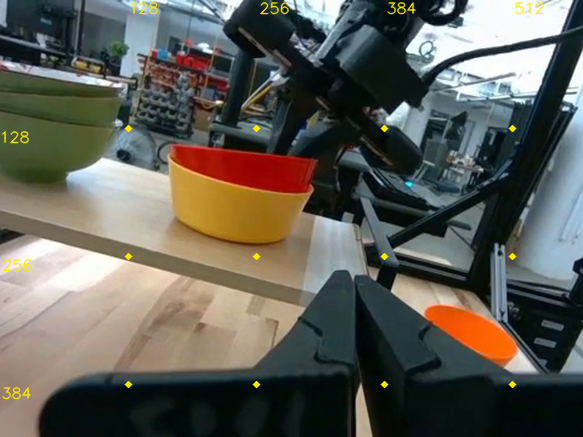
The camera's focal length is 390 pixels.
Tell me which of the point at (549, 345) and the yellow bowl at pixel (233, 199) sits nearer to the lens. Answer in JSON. {"value": "yellow bowl at pixel (233, 199)"}
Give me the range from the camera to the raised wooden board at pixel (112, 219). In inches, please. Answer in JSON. {"value_in": 11}
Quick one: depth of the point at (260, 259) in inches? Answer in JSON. {"value_in": 11}
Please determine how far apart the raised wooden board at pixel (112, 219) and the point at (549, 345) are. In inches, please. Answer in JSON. {"value_in": 51}
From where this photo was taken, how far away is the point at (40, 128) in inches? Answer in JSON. {"value_in": 11}
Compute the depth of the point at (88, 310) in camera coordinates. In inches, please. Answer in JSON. {"value_in": 16}
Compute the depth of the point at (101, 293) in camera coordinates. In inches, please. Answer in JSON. {"value_in": 17}
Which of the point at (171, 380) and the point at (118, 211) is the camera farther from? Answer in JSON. {"value": "point at (118, 211)"}
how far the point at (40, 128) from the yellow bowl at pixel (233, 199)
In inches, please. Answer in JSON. {"value_in": 6}
